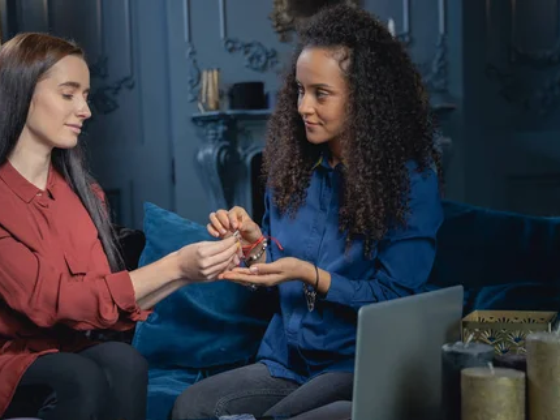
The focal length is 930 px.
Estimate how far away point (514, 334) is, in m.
1.452
